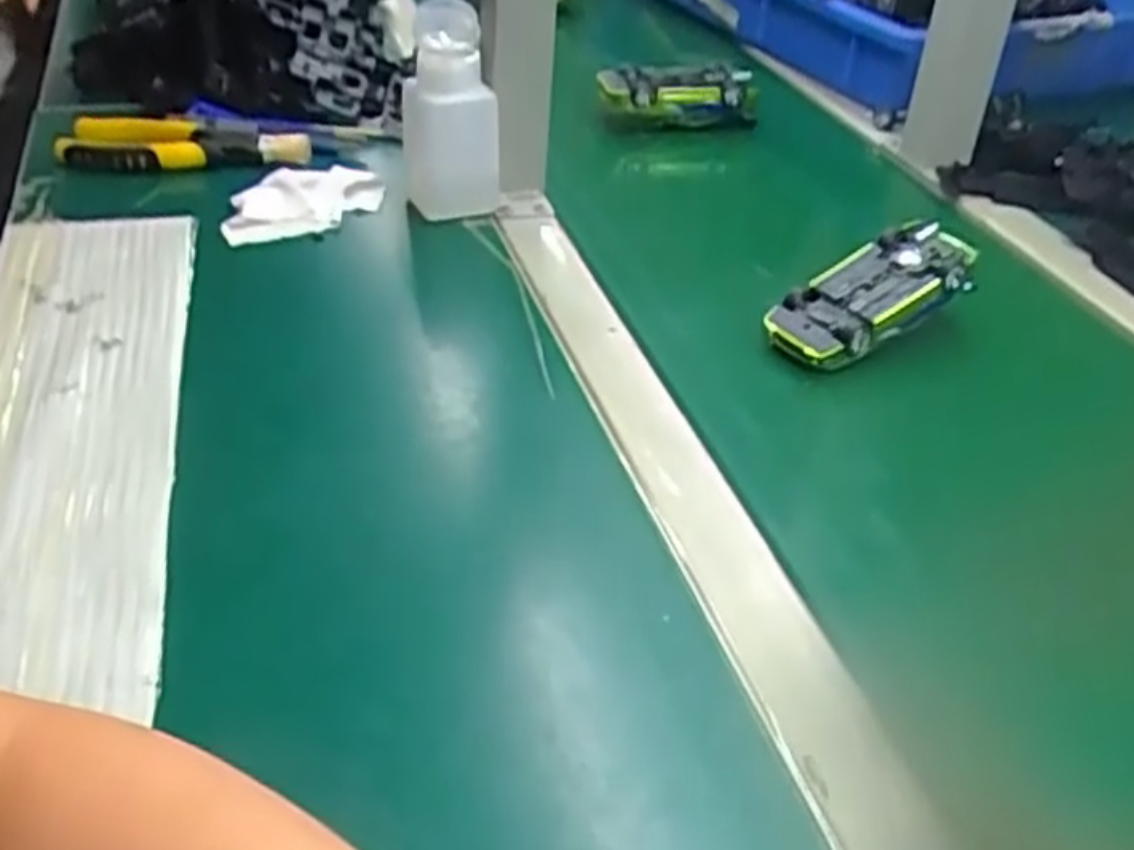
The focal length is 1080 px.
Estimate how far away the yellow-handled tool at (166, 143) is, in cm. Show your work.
Opposite edges: (53, 143), (311, 143)
Real size parallel to the image plane: about 18.8 cm
Size in the image = 311 - 53 = 258 px
Distance = focal length * real size / size in the image = 1080 * 18.8 / 258 = 78.7 cm
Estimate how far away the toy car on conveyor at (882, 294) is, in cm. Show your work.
Opposite edges: (784, 354), (962, 240)
Real size parallel to the image plane: about 12.2 cm
Size in the image = sqrt((962 - 784)^2 + (354 - 240)^2) = 211 px
Distance = focal length * real size / size in the image = 1080 * 12.2 / 211 = 62.4 cm
